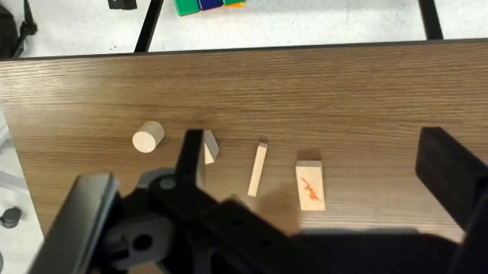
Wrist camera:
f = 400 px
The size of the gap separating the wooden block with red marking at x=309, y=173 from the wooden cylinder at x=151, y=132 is 6.3 inches.
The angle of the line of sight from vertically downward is 32 degrees.
